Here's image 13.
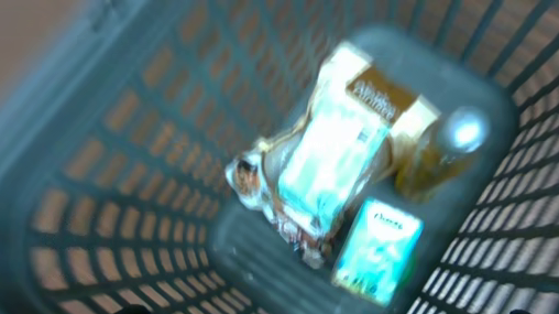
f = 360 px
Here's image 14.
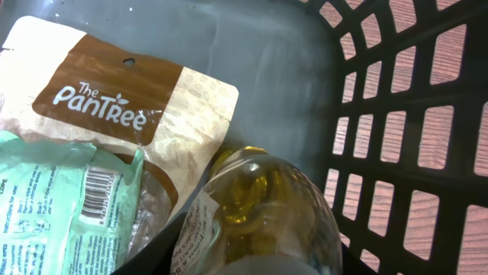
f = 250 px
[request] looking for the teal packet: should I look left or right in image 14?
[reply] left
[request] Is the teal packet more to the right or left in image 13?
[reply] right
